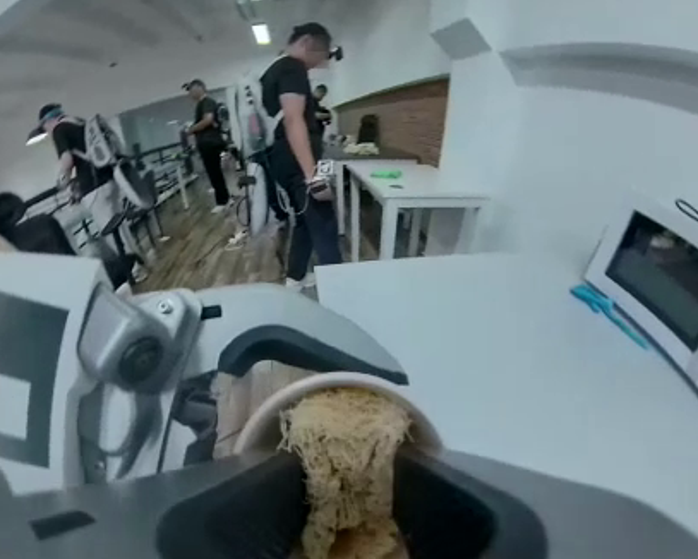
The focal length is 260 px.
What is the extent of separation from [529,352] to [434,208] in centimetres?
159.6

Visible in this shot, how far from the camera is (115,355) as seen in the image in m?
0.065

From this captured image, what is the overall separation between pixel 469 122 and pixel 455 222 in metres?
0.581

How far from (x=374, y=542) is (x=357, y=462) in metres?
0.040

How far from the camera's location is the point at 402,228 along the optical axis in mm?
2459

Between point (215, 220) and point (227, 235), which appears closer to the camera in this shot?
point (227, 235)

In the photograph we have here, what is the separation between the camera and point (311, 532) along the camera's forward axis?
0.239 ft

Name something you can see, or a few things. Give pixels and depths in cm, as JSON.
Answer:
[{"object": "straw-coloured fibre scrubber", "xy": [342, 472], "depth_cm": 8.1}]

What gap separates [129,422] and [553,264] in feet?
2.598

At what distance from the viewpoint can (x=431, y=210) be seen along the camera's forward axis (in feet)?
5.988

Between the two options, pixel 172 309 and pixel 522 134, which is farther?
pixel 522 134

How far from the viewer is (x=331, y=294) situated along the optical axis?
462 millimetres

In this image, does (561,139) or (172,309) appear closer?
(172,309)

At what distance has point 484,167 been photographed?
4.081 ft

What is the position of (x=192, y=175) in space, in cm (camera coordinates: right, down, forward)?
(-299.9, -208.6, 453.5)

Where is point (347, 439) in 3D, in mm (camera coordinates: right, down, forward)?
(-1, 59, 85)

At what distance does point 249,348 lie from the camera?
0.351ft

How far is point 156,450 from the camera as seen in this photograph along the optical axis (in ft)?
0.228
